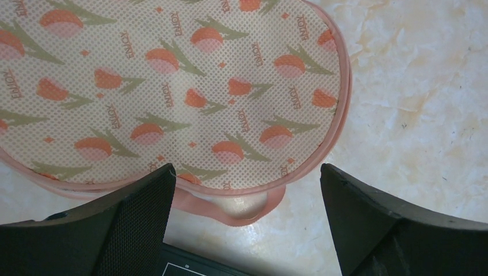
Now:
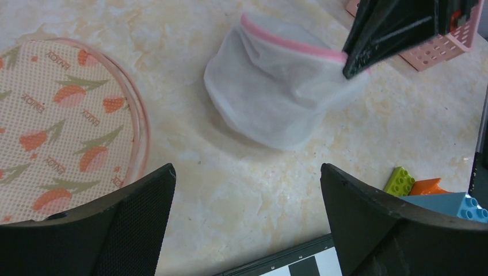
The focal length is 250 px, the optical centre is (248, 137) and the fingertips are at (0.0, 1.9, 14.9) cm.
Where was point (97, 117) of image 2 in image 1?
[301, 101]
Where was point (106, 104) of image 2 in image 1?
[316, 95]
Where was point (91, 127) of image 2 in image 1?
[289, 107]
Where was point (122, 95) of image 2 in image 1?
[336, 97]
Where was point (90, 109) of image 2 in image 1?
[299, 90]
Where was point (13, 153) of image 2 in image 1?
[219, 89]
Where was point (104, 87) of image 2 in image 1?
[325, 77]
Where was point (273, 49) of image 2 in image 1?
out of view
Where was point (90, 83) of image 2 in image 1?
[314, 65]
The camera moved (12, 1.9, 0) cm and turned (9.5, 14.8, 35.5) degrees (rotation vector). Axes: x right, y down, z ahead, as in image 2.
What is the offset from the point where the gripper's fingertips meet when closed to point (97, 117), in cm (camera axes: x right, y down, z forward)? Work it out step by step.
Same point in image 1: (301, 101)
Lens distortion: small
Corrected for the turn = (301, 101) rotated by (-9.5, -14.8, -35.5) degrees = (222, 136)
Parallax in x = 222 - 97 = 125 px
Pixels from centre = 222 - 248 = -26 px
Depth = (focal length * move right - pixels from centre * move ahead) / parallax = (250 * 12 - (-26) * 0) / 125 = (3000 - 0) / 125 = 3000 / 125 = 24.0 cm
Right of the camera = (x - centre x) * depth / focal length = (97 - 248) * 24.0 / 250 = -14.5 cm
Down from the camera = (y - centre y) * depth / focal length = (117 - 137) * 24.0 / 250 = -1.9 cm
From the fingertips = (right, down, depth) - fingertips = (-14.5, -1.9, 24.0) - (0.0, 1.9, 14.9) = (-14.5, -3.8, 9.1) cm
If I closed now, would that point be between the fingertips? no
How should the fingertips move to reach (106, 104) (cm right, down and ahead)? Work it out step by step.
Same point in image 1: (316, 95)
Lens distortion: small
Corrected for the turn = (316, 95) rotated by (-9.5, -14.8, -35.5) degrees = (230, 124)
Parallax in x = 230 - 106 = 124 px
Pixels from centre = 230 - 248 = -18 px
Depth = (focal length * move right - pixels from centre * move ahead) / parallax = (250 * 12 - (-18) * 0) / 124 = (3000 - 0) / 124 = 3000 / 124 = 24.2 cm
Right of the camera ≈ -13.9 cm
Down from the camera ≈ -3.2 cm
From the fingertips = (right, down, depth) - fingertips = (-13.9, -3.2, 24.2) - (0.0, 1.9, 14.9) = (-13.9, -5.1, 9.3) cm
If I closed now, would that point be between the fingertips? no
